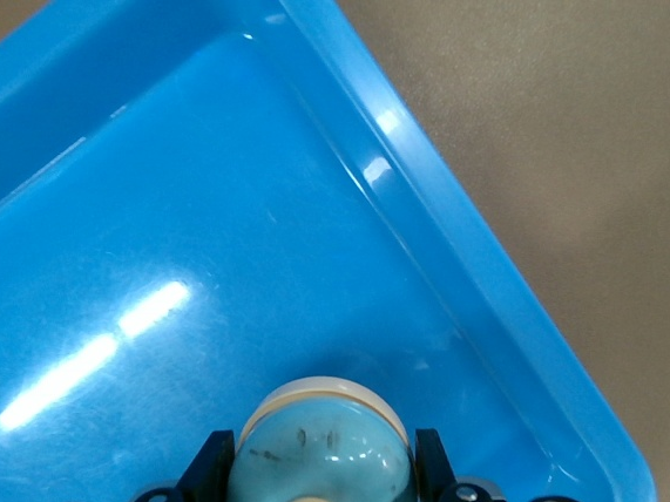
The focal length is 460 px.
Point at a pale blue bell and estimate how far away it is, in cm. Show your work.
Pixel: (322, 462)
Edge pixels: (231, 469), (413, 469)
Apparent size = 413 - 231 = 182 px
Real size ~ 5.1 cm
Depth = focal length * real size / apparent size = 460 * 5.1 / 182 = 12.9 cm
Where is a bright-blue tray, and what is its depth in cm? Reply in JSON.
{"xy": [210, 211], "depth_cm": 17.6}
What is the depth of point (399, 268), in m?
0.176
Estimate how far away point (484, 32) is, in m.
0.168
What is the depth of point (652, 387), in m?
0.178
